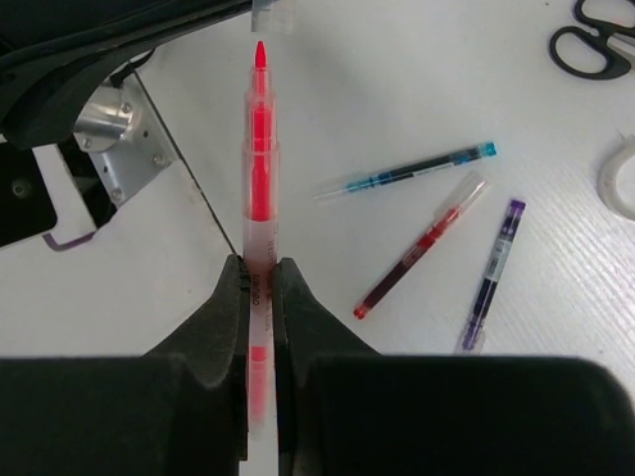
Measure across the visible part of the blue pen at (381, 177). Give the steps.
Real size ~ 13.9 cm
Opposite edges: (315, 195), (495, 148)
Size in the image = sqrt((495 - 315)**2 + (195 - 148)**2) = 186 px
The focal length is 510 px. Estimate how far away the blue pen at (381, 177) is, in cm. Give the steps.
Distance = focal length * real size / size in the image = 510 * 13.9 / 186 = 38.1 cm
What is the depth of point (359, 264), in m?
0.396
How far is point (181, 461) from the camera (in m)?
0.042
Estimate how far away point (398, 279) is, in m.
0.378
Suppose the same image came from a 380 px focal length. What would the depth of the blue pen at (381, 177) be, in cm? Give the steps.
Distance = focal length * real size / size in the image = 380 * 13.9 / 186 = 28.4 cm
